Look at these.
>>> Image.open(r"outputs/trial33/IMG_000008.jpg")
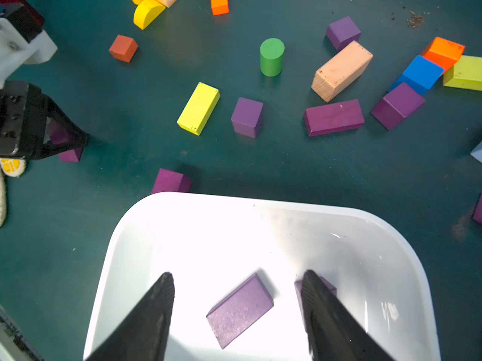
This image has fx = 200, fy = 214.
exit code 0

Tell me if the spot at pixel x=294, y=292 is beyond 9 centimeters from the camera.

yes

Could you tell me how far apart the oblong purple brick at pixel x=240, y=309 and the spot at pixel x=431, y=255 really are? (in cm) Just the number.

19.2

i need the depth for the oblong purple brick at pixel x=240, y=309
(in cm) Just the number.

20.1

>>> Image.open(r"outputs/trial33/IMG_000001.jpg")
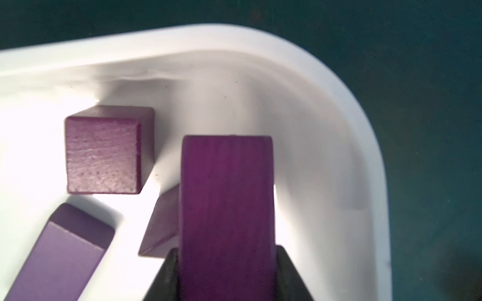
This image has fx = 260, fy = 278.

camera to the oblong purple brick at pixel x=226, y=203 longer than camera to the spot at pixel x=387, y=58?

no

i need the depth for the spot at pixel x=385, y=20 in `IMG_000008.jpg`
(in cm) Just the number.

27.6

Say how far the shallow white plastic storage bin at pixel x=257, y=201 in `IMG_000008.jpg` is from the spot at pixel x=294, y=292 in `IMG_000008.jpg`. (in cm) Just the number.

10.7

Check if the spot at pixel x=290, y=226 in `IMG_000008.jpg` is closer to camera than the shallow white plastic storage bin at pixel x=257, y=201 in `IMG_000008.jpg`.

no

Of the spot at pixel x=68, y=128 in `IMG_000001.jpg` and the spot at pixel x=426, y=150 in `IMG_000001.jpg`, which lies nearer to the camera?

spot at pixel x=68, y=128 in `IMG_000001.jpg`

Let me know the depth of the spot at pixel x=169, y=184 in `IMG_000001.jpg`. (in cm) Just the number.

13.6

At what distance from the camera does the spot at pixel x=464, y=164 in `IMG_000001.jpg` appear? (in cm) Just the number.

16.2

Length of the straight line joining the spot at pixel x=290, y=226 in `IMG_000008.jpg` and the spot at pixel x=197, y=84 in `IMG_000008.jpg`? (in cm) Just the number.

21.4

